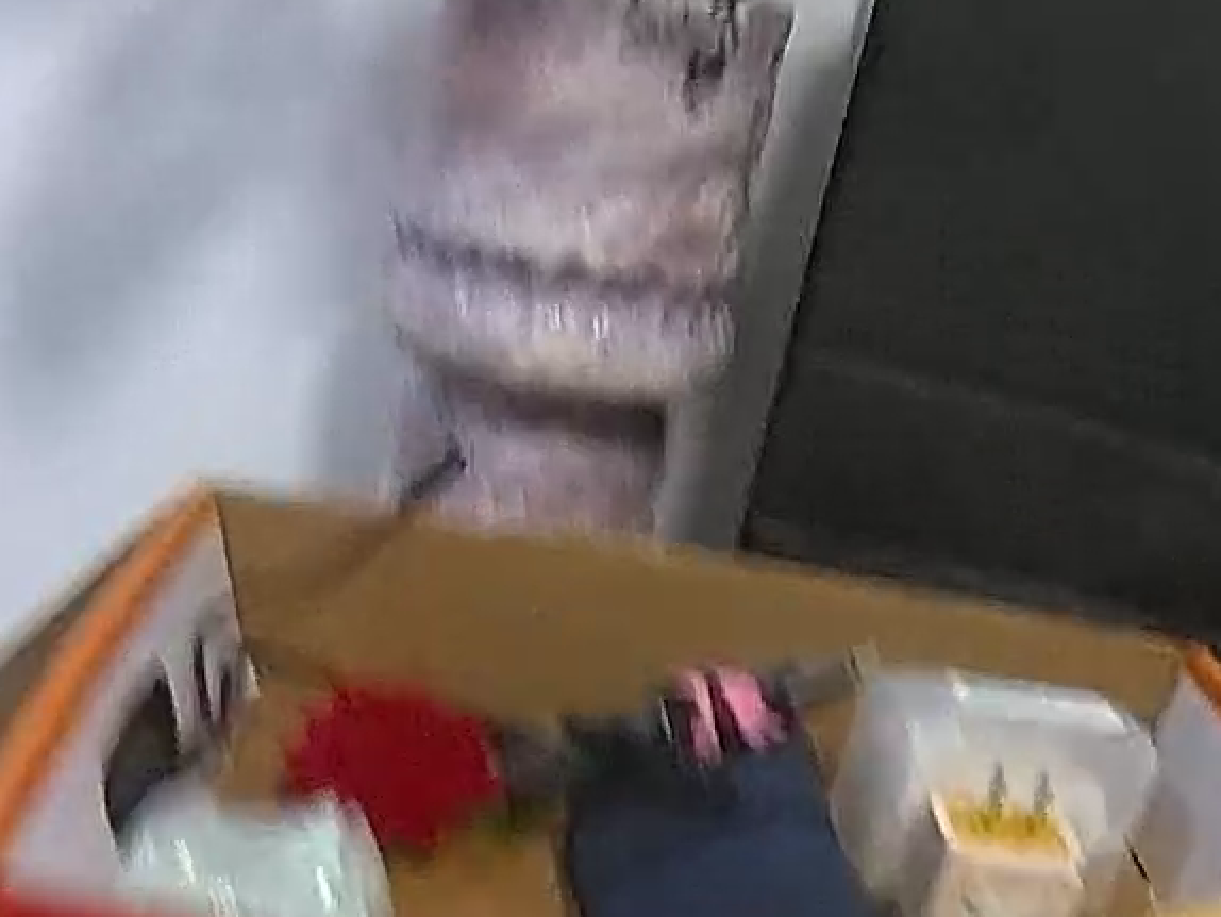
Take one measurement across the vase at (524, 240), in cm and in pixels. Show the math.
Physical span ≈ 12.1 cm
Edges: (397, 216), (737, 280)
Span in the image = √((737 − 397)² + (280 − 216)²) = 346 px
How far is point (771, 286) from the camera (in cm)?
63.1
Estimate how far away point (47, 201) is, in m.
0.616
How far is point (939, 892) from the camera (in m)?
0.398
